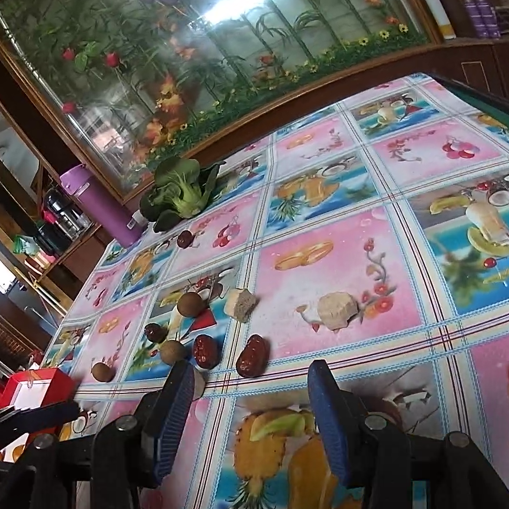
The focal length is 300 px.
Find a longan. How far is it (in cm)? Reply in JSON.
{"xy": [172, 350], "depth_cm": 22.9}
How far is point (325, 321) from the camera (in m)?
0.175
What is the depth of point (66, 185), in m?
0.493
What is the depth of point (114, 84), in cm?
105.3
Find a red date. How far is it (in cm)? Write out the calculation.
Position in the image: (252, 355)
Opposite edges: (244, 378), (265, 338)
Size in pixels = sqrt((265 - 244)**2 + (378 - 338)**2) = 45 px
Real size ~ 3.0 cm
Distance from the camera = focal length * real size / size in pixels = 300 * 3.0 / 45 = 20.0 cm
